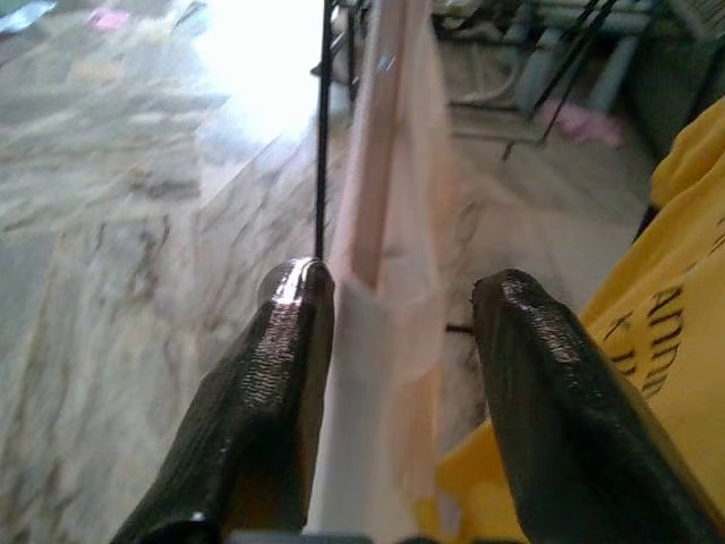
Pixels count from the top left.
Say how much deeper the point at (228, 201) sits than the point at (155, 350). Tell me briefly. Estimated 23.8 cm.
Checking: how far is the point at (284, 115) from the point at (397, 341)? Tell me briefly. Estimated: 131.4 cm.
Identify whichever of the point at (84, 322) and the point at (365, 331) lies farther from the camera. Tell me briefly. It's the point at (84, 322).
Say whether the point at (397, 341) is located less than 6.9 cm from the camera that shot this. No
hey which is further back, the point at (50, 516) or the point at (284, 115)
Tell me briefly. The point at (284, 115) sits farther back.
